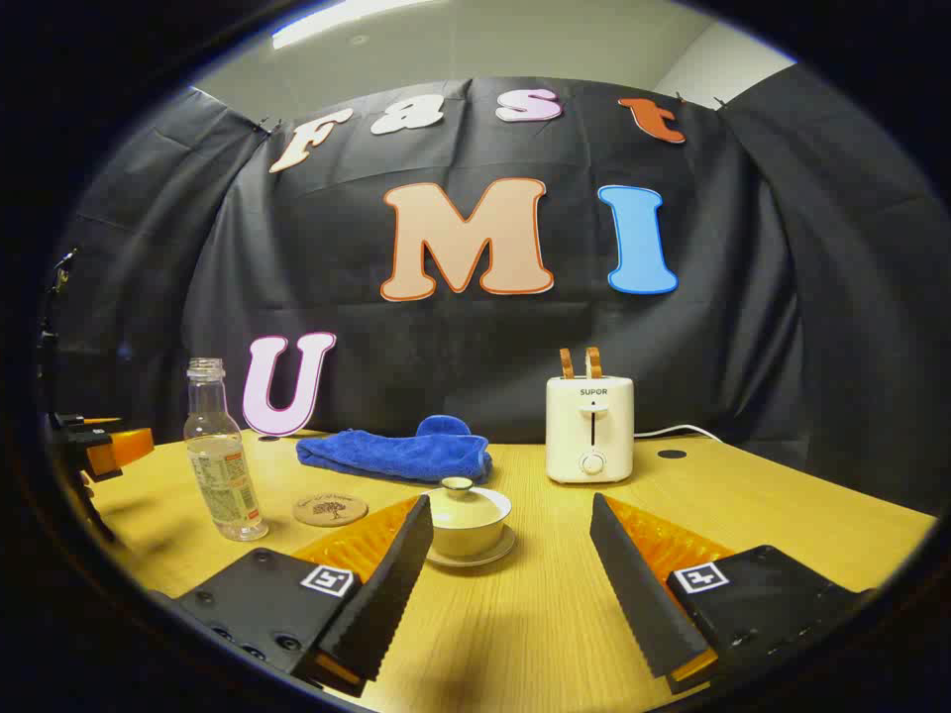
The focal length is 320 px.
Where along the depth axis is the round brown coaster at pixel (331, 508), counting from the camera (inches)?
12.3 inches
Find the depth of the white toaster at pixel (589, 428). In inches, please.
17.1 inches
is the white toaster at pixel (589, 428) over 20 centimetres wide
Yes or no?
no
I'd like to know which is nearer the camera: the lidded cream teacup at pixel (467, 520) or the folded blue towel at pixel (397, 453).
the lidded cream teacup
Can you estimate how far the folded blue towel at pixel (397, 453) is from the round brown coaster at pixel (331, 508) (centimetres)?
19.1 centimetres
